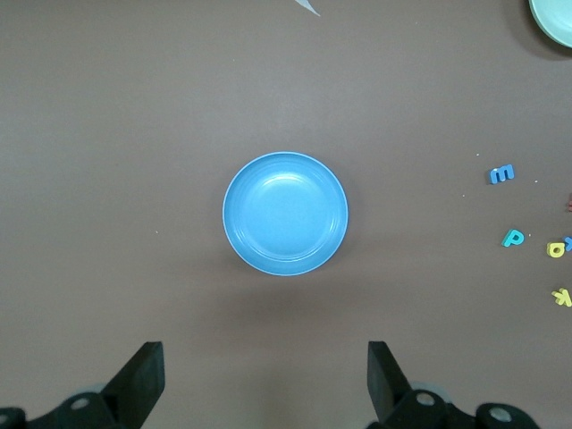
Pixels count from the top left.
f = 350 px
[request] For this image, determine the depth of the surface at column 118, row 402. Use centimeters. Number only.
[reply] 11.3
[request] What's the distance to the surface at column 120, row 29 from the camera position in centimeters? Number only.
[reply] 52.6
[request] I'd like to know the distance between the surface at column 421, row 36 and the surface at column 120, row 29. Use centimeters. Number only.
[reply] 46.2
[request] The surface at column 246, row 196 — depth in centimeters? Number only.
[reply] 55.3
[request] Where along the depth axis is the surface at column 500, row 329, counting from the camera in centimeters? Number only.
[reply] 59.7
[request] Tell me the distance from the camera to the surface at column 325, row 175. Use centimeters. Number only.
[reply] 54.1
[request] Length of the straight line joining the surface at column 500, row 329 and the surface at column 246, row 196 in centimeters? Number only.
[reply] 49.5
[request] Is distance camera to the surface at column 457, row 172 smaller than 140 centimeters? True or false?
[reply] True.
